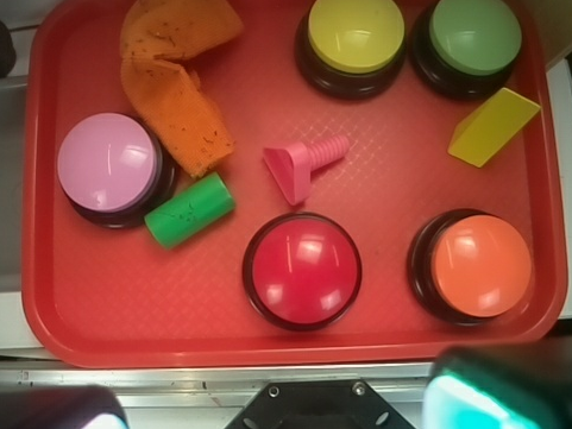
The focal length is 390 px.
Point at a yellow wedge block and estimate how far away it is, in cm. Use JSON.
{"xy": [492, 127], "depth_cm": 27.5}
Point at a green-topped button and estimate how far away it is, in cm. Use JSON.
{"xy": [473, 32], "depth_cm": 28.1}
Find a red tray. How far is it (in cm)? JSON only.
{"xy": [66, 322], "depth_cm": 30.0}
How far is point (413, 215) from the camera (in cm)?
30.7
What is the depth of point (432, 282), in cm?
28.0
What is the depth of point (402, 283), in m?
0.304
